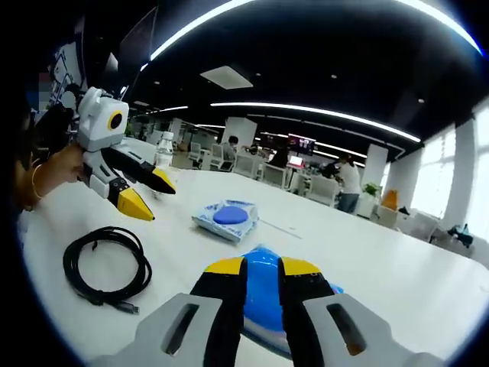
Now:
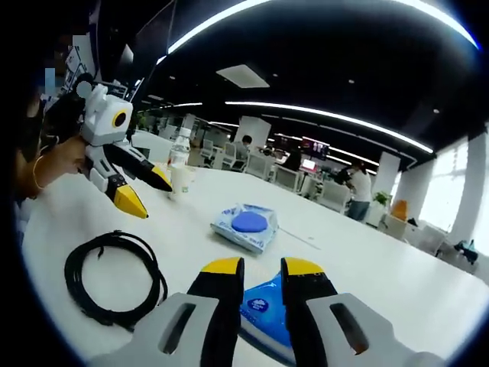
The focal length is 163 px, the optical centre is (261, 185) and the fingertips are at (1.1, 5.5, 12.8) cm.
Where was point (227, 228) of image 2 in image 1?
[207, 220]
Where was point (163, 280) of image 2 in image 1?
[148, 265]
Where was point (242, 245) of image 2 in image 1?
[222, 235]
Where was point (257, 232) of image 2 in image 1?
[237, 224]
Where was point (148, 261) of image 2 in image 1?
[136, 250]
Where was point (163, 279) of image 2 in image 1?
[148, 264]
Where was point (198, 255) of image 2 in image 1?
[181, 245]
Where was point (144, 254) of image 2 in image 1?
[133, 245]
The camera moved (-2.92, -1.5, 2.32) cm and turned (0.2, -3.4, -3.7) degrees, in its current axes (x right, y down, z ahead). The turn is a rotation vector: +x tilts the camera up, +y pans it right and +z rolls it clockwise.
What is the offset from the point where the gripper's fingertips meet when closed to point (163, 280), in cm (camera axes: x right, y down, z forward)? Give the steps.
In image 1: (148, 265)
Lens distortion: too large to triangulate
Depth by eye ≈ 13.7 cm
Right of the camera ≈ -11.2 cm
Down from the camera ≈ 10.9 cm
Offset = (right, down, depth) - fingertips = (-11.2, 10.9, 13.7) - (1.1, 5.5, 12.8) = (-12.3, 5.4, 0.9) cm
Between the fingers? no
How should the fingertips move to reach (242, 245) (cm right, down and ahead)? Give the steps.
In image 1: (222, 235)
Lens distortion: too large to triangulate
Depth by eye ≈ 28.0 cm
Right of the camera ≈ -3.4 cm
Down from the camera ≈ 10.7 cm
Offset = (right, down, depth) - fingertips = (-3.4, 10.7, 28.0) - (1.1, 5.5, 12.8) = (-4.5, 5.2, 15.2) cm
Between the fingers? no
